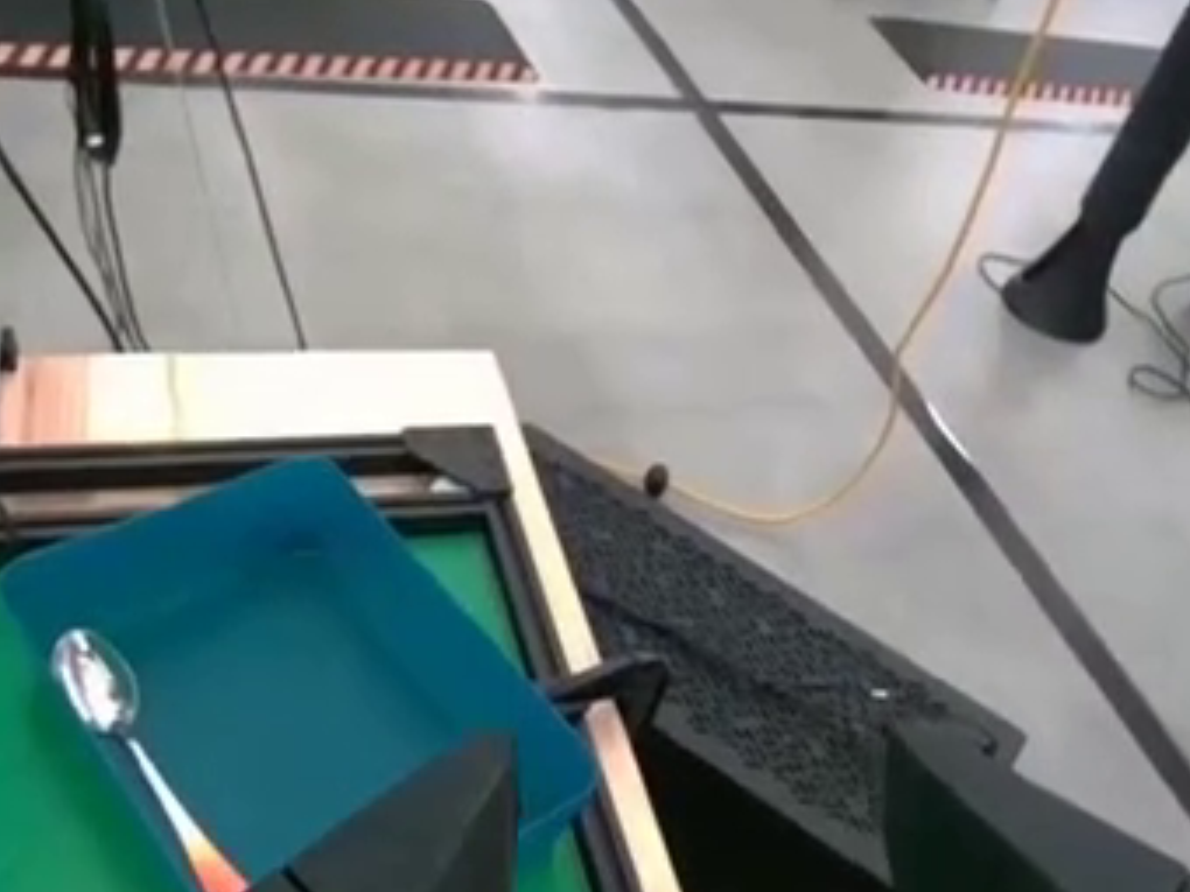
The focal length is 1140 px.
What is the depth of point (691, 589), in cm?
110.5
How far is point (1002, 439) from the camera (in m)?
2.395
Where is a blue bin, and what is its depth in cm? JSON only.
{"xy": [313, 652], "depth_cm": 63.2}
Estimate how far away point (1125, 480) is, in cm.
239.2
